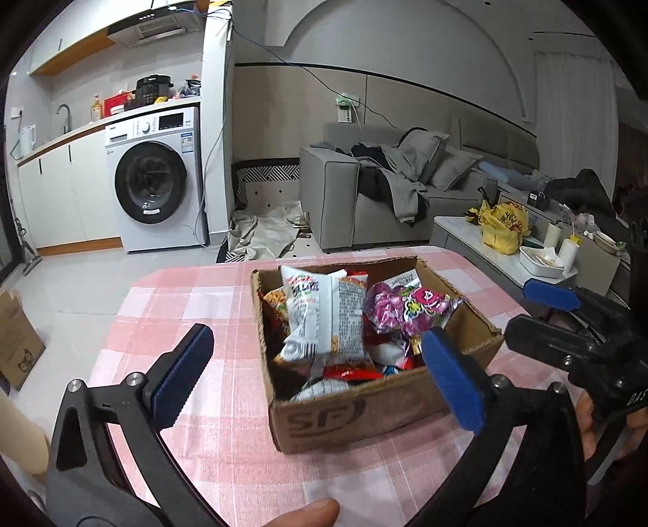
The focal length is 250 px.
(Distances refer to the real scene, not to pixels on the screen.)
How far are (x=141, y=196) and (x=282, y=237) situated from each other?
1258 millimetres

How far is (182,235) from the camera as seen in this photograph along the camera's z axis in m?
1.801

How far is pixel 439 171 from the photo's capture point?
2.329m

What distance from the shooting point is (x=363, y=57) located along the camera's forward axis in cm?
212.3

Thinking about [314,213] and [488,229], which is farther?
[314,213]

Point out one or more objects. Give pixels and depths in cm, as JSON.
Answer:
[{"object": "coffee table", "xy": [457, 226], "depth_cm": 138.8}]

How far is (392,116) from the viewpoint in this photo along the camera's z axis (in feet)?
8.336

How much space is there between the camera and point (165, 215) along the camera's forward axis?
5.379ft

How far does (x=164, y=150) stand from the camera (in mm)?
1425

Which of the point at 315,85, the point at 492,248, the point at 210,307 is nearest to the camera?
the point at 210,307

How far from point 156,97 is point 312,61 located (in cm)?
159.6

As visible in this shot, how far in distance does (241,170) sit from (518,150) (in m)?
4.588

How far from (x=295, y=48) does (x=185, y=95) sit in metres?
1.351

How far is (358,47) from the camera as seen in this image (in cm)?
204.7

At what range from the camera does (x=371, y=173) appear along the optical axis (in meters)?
1.594

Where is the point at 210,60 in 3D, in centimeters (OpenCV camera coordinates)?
(-74.4, -133.3, 121.4)

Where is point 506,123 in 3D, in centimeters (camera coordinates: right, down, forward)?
(313.1, -218.3, 284.4)

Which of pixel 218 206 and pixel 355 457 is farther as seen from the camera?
pixel 218 206
